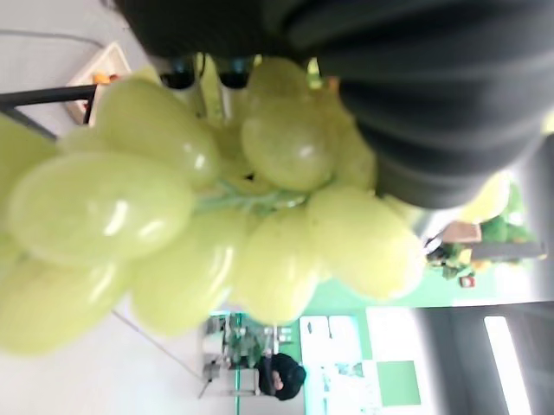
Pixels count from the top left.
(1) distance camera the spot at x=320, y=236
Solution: Approximately 8.6 cm
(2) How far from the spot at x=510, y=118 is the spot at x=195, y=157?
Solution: Approximately 7.4 cm
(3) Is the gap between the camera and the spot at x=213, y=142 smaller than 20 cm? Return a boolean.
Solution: True
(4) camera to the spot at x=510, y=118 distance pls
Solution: Approximately 5.5 cm
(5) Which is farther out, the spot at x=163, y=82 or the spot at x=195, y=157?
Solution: The spot at x=163, y=82
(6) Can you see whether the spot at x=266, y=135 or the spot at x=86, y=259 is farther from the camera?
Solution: The spot at x=266, y=135
